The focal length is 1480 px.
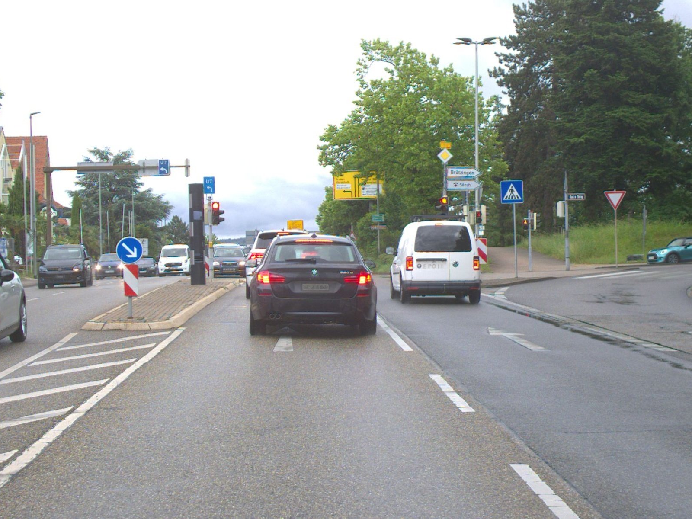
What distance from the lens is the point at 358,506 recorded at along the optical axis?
8.30 metres

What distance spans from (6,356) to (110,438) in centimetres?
865

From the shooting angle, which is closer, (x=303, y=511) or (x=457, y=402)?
(x=303, y=511)

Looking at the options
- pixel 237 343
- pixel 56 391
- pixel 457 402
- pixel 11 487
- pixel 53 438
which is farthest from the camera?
pixel 237 343

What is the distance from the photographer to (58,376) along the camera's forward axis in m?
15.7

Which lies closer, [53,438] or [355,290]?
[53,438]

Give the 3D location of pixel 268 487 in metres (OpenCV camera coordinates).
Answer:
(-0.47, 1.36, 8.92)

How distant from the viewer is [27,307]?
20544 millimetres

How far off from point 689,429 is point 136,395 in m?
5.18

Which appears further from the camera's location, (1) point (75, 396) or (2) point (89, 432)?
(1) point (75, 396)

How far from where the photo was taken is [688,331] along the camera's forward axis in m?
22.9

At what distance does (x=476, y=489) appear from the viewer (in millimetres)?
8780

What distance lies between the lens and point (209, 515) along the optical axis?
7930 mm

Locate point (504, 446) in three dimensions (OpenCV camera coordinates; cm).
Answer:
(115, 135, 1080)

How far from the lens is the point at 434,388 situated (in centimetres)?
1437

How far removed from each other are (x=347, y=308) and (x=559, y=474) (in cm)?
1113

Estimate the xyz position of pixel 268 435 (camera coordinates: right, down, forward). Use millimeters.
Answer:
(-579, 1302, 11035)

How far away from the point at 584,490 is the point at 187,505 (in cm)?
236

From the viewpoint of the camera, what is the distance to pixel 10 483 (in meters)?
8.93

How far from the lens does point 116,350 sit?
19342 millimetres

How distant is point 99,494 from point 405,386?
258 inches

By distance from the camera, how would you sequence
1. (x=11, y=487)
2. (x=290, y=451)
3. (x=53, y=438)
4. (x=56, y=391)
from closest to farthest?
(x=11, y=487) < (x=290, y=451) < (x=53, y=438) < (x=56, y=391)

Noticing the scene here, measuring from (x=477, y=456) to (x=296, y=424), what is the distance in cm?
211
